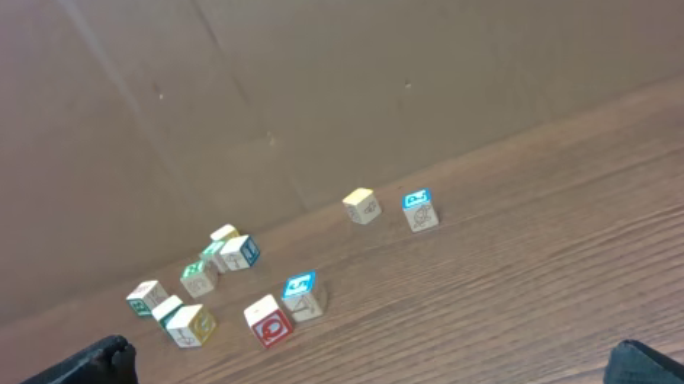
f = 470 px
Q: Tell me the distance between the cream cube located at [192, 325] and the white cube located at [418, 201]. No need to be exact.
A: around 10 inches
Q: How far is the white cube located at [418, 201] from me, looking through this camera? No need to be exact.
A: around 19 inches
Q: Exceeds 4 inches in width: the cream cube located at [192, 325]?
A: nope
Q: I want to know how far the cream cube located at [192, 325] is from the camera. No need to be exact.
A: around 18 inches
